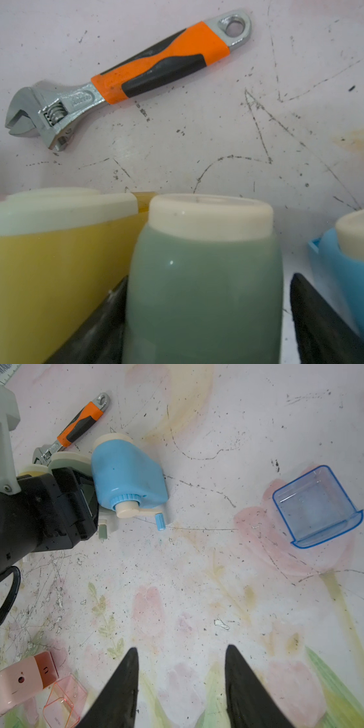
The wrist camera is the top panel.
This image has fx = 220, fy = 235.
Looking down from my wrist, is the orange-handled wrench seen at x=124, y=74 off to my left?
yep
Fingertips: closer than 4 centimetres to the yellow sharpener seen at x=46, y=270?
nope
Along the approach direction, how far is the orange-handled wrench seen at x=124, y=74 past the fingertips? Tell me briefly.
10.4 centimetres along the approach axis.
